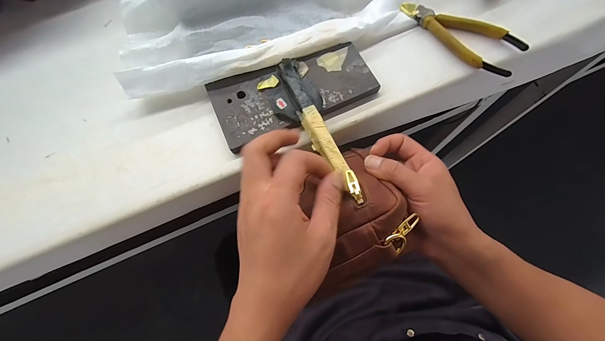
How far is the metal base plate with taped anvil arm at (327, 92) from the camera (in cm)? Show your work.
Edges: (217, 120), (363, 58)
True size ≈ 16.5 cm
Apparent size = √((363 - 217)² + (120 - 58)²) = 159 px
Focal length ≈ 270 px
Depth = focal length · true size / apparent size = 270 · 16.5 / 159 = 28.0 cm
